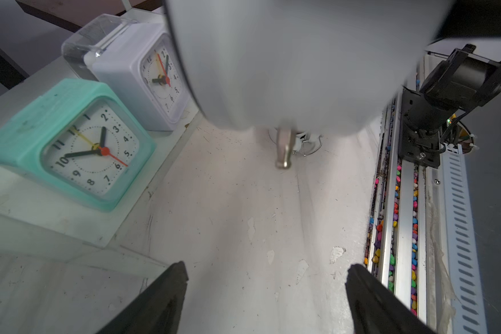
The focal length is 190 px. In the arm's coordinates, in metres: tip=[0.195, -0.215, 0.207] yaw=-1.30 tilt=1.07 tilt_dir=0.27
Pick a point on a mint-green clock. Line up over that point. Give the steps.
Mint-green clock: pixel (75, 140)
Spot straight below the gripper: (269, 294)
Offset right in the picture ~ -0.115 m
Offset up in the picture ~ 0.064 m
Picture right, in the arm's axes = (cos(yaw), sin(yaw)) = (cos(-1.30), sin(-1.30)) = (0.267, -0.964)
Picture up, in the arm's axes = (-sin(yaw), cos(yaw)) = (0.964, 0.267)
Move = offset right * picture right + offset up * picture up = -0.115 * (0.267, -0.964) + 0.064 * (0.964, 0.267) = (0.031, 0.128) m
New position = tip + move = (0.195, -0.215) + (0.031, 0.128) = (0.226, -0.087) m
Distance to move = sqrt(0.031**2 + 0.128**2) = 0.132 m
Already lined up (within 0.02 m)? 0.132 >= 0.02, so no
